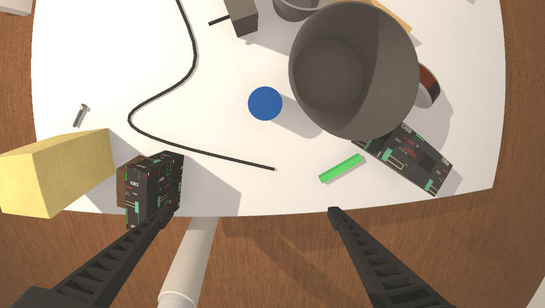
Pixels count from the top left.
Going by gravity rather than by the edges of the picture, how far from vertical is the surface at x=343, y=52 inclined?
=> About 90°.
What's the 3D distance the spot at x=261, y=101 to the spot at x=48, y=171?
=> About 29.2 centimetres.
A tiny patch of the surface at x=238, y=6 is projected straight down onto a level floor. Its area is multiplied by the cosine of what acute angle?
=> About 0°.
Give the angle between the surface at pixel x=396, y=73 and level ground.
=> About 82°.
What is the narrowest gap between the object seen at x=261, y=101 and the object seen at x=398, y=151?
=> About 13.7 centimetres.
